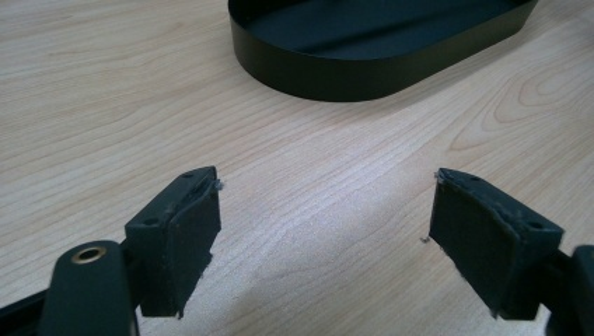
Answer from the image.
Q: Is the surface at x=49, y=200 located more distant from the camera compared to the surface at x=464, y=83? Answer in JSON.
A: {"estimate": false}
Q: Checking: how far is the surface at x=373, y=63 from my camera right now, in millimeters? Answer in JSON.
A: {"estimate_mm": 181}
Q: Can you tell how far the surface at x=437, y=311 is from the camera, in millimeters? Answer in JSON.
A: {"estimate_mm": 120}
